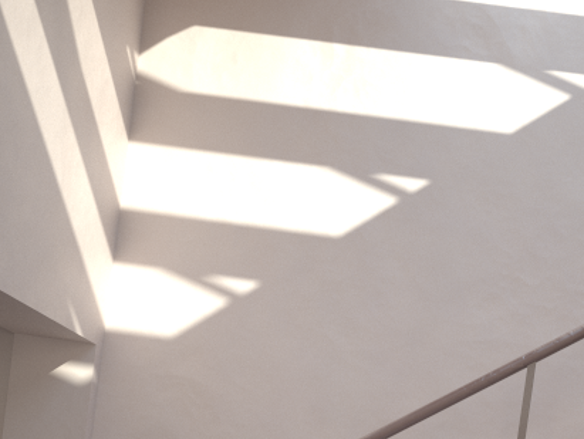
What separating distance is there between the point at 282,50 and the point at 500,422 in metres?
1.97

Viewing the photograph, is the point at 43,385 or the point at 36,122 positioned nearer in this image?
the point at 36,122

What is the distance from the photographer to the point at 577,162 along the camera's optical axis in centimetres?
617

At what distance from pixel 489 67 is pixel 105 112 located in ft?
5.64

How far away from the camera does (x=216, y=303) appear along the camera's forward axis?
6.32m

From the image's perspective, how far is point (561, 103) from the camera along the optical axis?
6.26 m

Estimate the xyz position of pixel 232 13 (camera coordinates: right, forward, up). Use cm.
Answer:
(-25, 667, 88)

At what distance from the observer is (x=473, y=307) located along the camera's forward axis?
6083 mm

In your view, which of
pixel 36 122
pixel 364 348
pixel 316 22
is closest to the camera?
pixel 36 122

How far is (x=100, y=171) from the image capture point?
627 centimetres

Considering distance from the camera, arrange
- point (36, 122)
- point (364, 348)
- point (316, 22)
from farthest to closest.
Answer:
1. point (316, 22)
2. point (364, 348)
3. point (36, 122)

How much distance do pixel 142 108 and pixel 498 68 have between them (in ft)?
5.40

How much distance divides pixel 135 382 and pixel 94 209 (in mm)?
769

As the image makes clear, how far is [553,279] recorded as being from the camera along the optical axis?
6047 mm

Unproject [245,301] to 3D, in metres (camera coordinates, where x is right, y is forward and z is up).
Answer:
(-0.22, 6.30, -0.37)

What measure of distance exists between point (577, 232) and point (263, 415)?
65.7 inches

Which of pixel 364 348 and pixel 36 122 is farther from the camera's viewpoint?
pixel 364 348

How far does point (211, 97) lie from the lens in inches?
259

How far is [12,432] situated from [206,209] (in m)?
1.37

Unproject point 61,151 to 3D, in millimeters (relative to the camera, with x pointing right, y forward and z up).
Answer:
(-921, 5864, 237)

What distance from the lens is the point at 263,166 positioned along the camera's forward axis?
645cm

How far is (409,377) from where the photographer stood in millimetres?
6053
